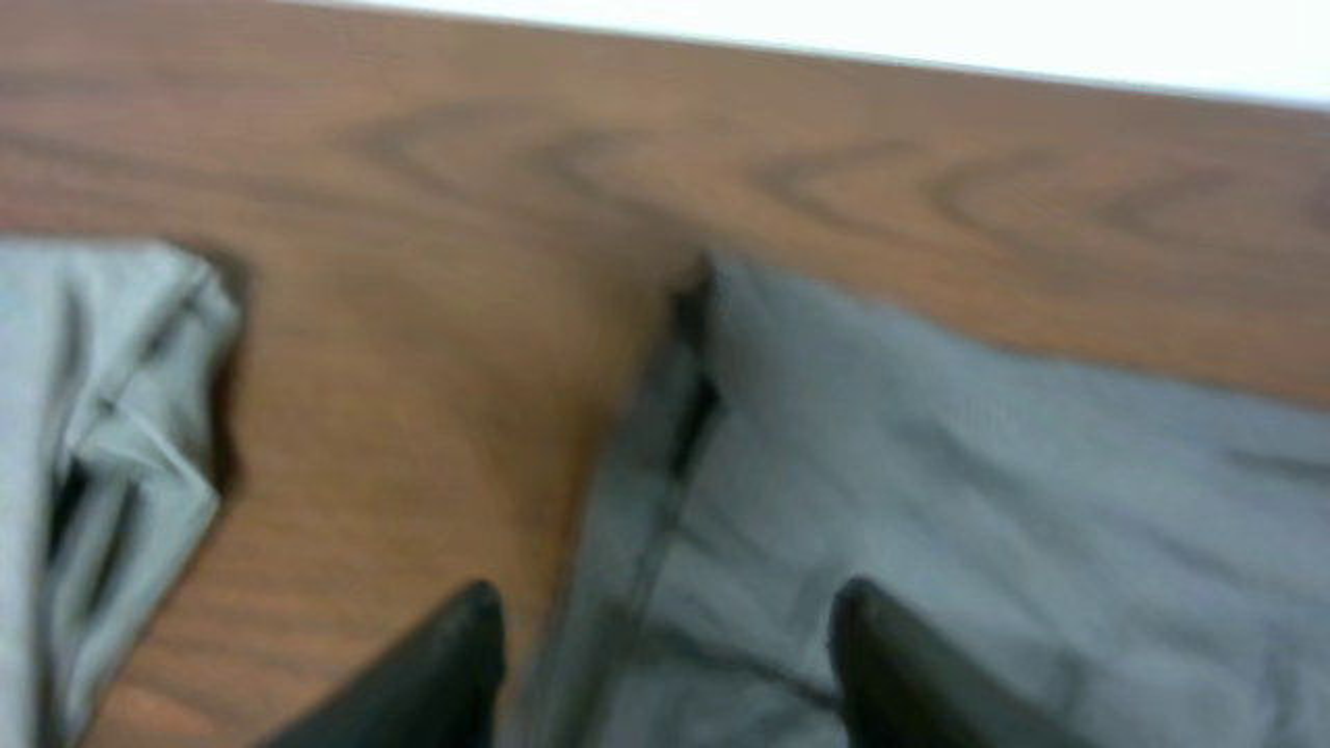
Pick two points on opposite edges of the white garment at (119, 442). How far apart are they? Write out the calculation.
Actual span ~ 14.3 cm
Edges: (119, 244), (119, 661)
Span in the image = 661 - 244 = 417 px
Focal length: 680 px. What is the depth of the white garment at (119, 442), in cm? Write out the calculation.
Depth = focal length * actual span / span in the image = 680 * 14.3 / 417 = 23.3 cm
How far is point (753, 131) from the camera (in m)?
0.360
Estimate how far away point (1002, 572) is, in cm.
27.5
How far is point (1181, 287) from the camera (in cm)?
35.5
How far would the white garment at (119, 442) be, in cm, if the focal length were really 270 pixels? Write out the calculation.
Depth = focal length * actual span / span in the image = 270 * 14.3 / 417 = 9.3 cm
